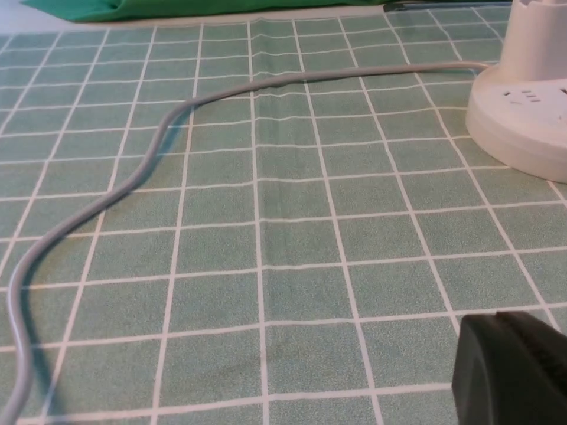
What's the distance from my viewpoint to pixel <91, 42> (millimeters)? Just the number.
521
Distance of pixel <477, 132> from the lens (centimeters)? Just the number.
36.9
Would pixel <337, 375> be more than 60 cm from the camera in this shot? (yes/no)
no
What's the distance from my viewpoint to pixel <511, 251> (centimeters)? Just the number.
29.4
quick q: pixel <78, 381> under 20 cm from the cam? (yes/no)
no
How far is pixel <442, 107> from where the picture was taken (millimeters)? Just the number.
412
